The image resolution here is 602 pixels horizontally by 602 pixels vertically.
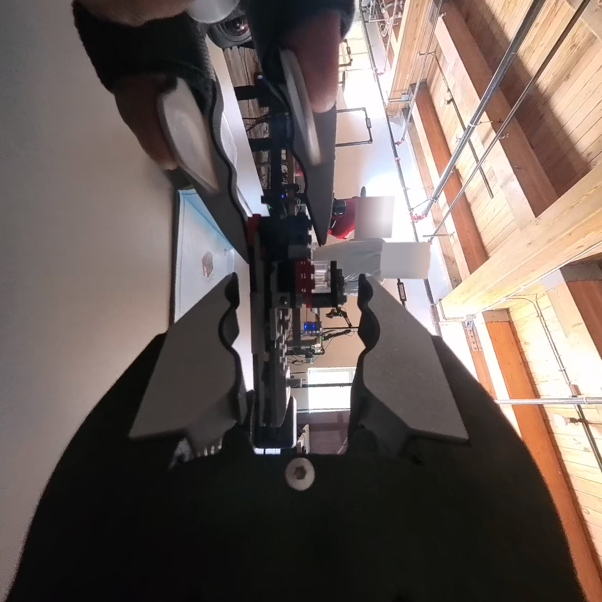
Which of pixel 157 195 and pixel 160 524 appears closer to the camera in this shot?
pixel 160 524

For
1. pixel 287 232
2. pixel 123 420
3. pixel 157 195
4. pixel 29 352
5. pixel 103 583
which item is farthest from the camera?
pixel 157 195

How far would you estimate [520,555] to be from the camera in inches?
1.70

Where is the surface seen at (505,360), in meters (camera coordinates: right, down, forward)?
(2.616, 0.759, 3.224)

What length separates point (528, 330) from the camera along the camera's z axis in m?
3.111

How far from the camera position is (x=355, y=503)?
4.7 cm

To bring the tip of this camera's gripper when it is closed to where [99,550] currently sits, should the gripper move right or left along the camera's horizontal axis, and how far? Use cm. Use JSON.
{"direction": "left", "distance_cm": 3.1}

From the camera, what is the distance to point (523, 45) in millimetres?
2929

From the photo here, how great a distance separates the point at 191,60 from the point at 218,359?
0.112 m

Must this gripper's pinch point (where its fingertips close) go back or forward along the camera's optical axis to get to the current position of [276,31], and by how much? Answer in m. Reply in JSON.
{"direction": "back", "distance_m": 0.059}

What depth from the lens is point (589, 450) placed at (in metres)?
2.458

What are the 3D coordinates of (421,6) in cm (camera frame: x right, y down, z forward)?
(202.0, -494.3, 424.2)

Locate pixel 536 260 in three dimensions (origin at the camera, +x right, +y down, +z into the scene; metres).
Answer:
(2.074, -0.360, 2.223)

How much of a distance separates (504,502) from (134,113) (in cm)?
15.3

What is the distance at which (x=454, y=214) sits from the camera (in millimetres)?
4050

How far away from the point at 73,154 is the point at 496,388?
427.2 cm

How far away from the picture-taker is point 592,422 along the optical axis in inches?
95.22

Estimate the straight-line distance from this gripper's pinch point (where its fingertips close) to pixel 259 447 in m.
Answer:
0.342

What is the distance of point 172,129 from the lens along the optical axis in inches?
3.61

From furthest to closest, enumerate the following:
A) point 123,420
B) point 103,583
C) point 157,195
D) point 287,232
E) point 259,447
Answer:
point 259,447
point 157,195
point 287,232
point 123,420
point 103,583

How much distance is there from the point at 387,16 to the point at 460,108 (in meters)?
2.825

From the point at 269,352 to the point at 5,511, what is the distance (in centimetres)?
10.8

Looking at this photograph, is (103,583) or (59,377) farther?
(59,377)

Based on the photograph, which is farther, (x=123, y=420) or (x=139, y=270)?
(x=139, y=270)

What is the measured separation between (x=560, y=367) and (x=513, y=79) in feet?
11.238

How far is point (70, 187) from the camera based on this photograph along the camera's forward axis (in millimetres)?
112

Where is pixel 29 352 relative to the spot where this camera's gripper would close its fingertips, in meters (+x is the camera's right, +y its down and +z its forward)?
(-0.098, 0.034, -0.061)
